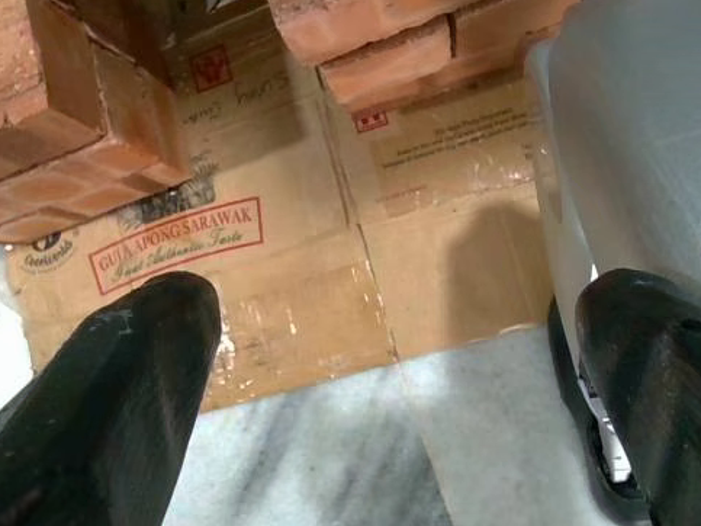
How far does point (144, 250) lie from the point of view of this shot? Give it in cm.
58.1 cm
What's the range from the camera to point (671, 122)? Give it in cm.
10.8 cm
How far away from the viewer does point (595, 288) sit? Give it in cm.
9.0 cm
